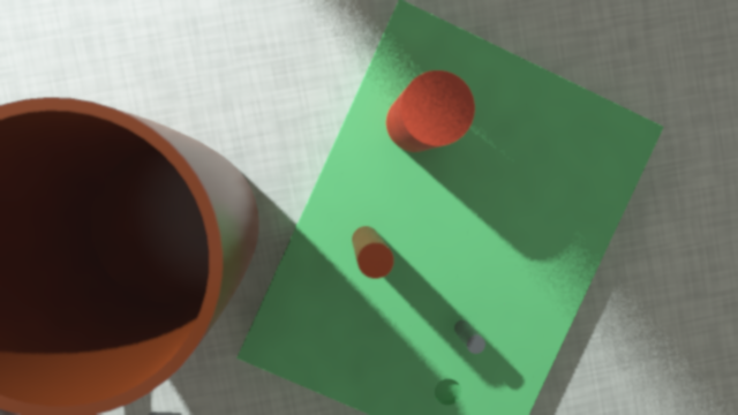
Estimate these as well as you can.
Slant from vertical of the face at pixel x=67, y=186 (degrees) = 3
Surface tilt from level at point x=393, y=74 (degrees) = 0
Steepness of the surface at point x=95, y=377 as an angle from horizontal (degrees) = 89
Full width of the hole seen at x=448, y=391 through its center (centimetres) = 1
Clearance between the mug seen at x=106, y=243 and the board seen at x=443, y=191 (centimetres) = 1
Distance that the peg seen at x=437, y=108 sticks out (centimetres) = 5
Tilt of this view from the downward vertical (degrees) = 5
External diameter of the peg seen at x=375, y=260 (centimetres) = 1
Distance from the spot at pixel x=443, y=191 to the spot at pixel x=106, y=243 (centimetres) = 14
